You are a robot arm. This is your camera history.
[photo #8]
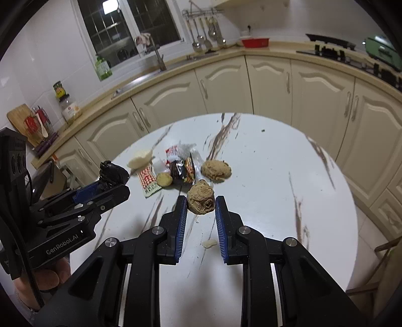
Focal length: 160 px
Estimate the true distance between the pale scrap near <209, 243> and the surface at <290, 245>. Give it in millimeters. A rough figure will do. 139mm
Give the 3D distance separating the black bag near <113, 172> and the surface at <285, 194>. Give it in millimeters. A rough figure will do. 229mm
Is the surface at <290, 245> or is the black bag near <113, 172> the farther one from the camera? the black bag near <113, 172>
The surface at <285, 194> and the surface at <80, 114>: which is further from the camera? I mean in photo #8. the surface at <80, 114>
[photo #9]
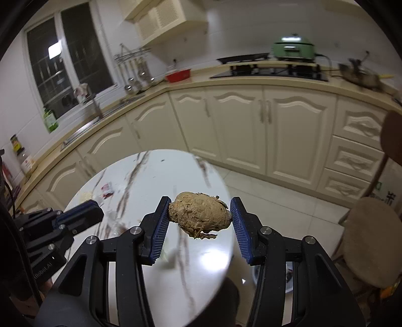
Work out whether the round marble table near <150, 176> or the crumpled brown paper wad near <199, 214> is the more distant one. the round marble table
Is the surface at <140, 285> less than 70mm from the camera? yes
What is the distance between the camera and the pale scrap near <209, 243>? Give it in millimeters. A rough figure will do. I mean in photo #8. 182mm
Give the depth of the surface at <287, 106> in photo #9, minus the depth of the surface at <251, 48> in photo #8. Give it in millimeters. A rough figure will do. -294mm
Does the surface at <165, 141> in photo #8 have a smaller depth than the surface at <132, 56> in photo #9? yes
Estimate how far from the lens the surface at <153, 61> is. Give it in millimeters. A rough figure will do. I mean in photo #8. 1156mm
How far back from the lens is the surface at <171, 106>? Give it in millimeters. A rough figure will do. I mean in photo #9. 1271mm
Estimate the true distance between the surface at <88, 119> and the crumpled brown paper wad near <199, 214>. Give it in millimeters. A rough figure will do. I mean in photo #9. 1585mm
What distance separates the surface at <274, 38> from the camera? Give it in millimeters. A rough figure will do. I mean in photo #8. 1019mm
